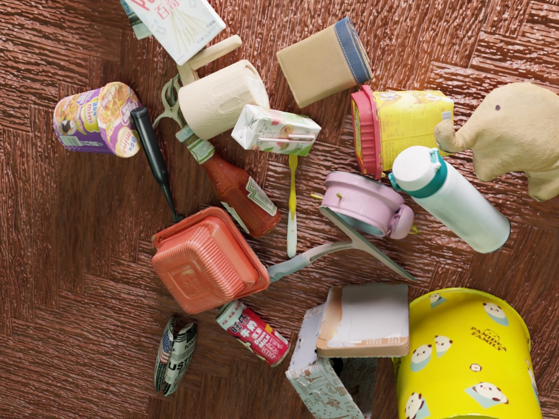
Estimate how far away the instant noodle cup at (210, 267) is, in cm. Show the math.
Edge pixels: (183, 219), (228, 302)
Actual span across the line of sight ≈ 15.5 cm
Span in the image = sqrt((228 - 183)^2 + (302 - 219)^2) = 94 px
Focal length ≈ 550 px
Depth = focal length * actual span / span in the image = 550 * 15.5 / 94 = 90.7 cm
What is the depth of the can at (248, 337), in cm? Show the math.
Edge pixels: (221, 306), (284, 357)
Actual span across the line of sight ≈ 14.0 cm
Span in the image = sqrt((284 - 221)^2 + (357 - 306)^2) = 81 px
Depth = focal length * actual span / span in the image = 550 * 14.0 / 81 = 95.1 cm
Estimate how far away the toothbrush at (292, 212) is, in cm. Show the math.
Edge pixels: (293, 154), (291, 258)
Actual span across the line of sight ≈ 16.4 cm
Span in the image = sqrt((293 - 291)^2 + (258 - 154)^2) = 104 px
Depth = focal length * actual span / span in the image = 550 * 16.4 / 104 = 86.7 cm
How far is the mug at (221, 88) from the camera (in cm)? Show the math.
Edge pixels: (181, 113), (258, 72)
Actual span across the line of sight ≈ 12.5 cm
Span in the image = sqrt((258 - 181)^2 + (113 - 72)^2) = 87 px
Depth = focal length * actual span / span in the image = 550 * 12.5 / 87 = 79.0 cm
